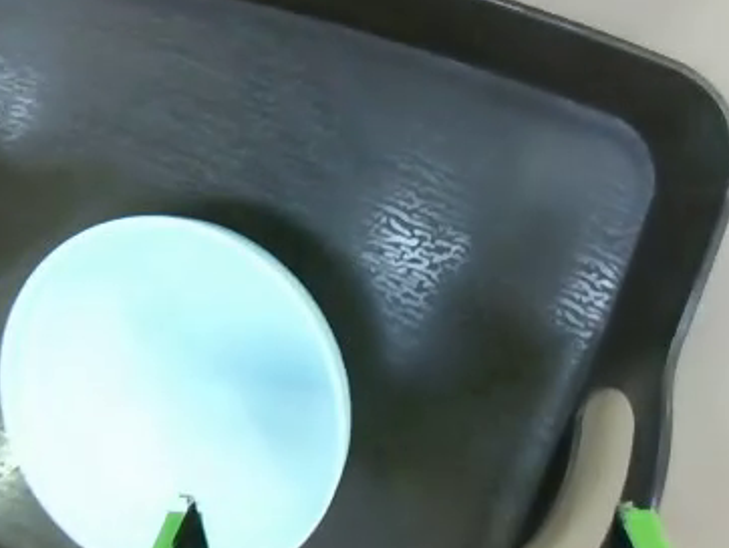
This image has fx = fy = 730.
Measured in 3D, the distance from the spot at pixel (67, 426) to the blue bowl at (174, 426) is 3.8 cm.
Looking through the camera, the blue bowl at (174, 426) is about 20.7 cm away.
The distance from the camera to the spot at pixel (522, 135) is 22.9 cm.
Between the spot at pixel (677, 343) and the spot at pixel (347, 127), the object deeper in the scene is the spot at pixel (347, 127).
The range from the camera to the spot at pixel (564, 111) is 22.6 cm.
The estimated distance from the spot at pixel (522, 135) to the spot at pixel (597, 25) is 4.5 cm.
